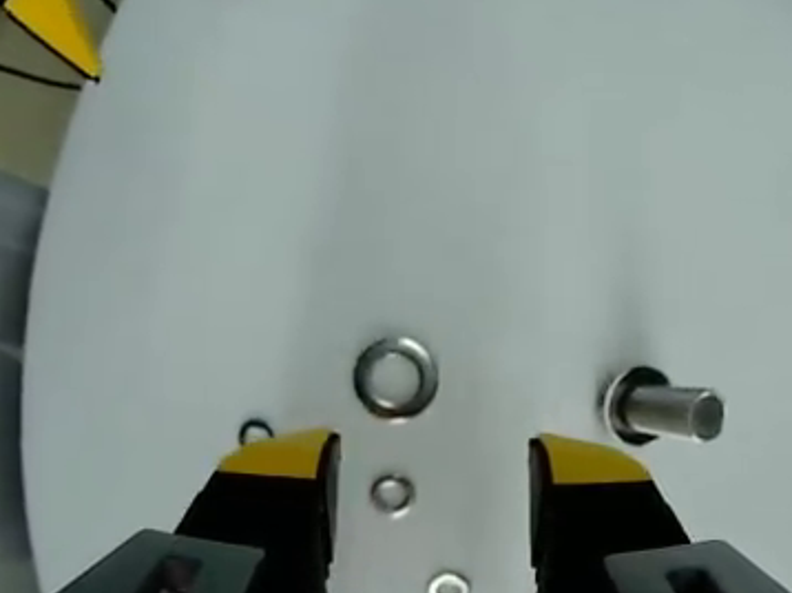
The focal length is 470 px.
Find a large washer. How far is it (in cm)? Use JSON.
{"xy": [399, 375], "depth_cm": 19.5}
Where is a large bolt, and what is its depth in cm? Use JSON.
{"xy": [660, 412], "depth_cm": 14.4}
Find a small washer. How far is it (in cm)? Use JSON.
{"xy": [392, 492], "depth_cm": 18.1}
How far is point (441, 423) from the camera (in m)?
0.189
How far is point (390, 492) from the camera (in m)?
0.181
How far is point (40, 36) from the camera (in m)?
0.108
